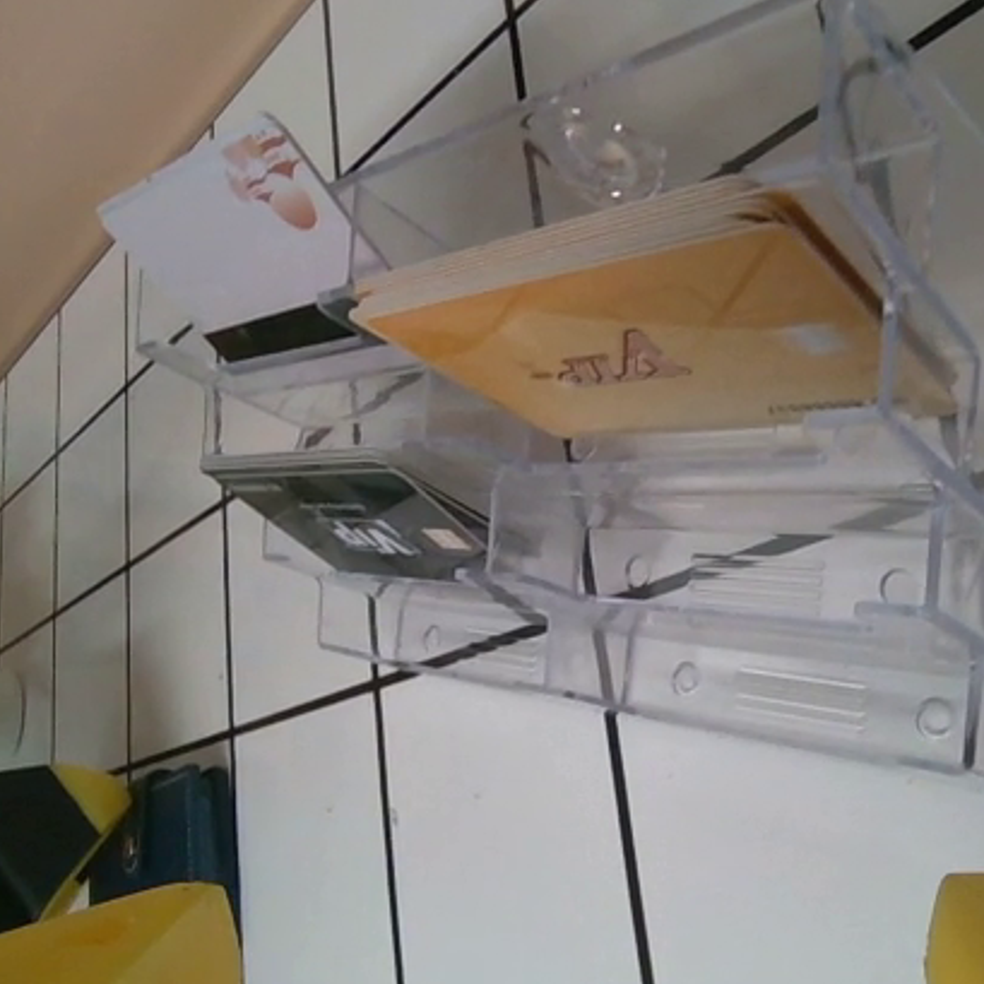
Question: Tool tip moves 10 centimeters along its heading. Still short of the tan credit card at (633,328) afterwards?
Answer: no

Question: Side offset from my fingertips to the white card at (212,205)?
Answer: 8 centimeters to the left

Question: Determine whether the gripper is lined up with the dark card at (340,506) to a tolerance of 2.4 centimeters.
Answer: no

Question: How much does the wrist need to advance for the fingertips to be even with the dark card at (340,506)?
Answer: roughly 15 centimeters

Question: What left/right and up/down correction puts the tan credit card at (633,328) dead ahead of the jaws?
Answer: 1 centimeter to the right, then 4 centimeters up

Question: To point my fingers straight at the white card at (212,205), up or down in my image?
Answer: up

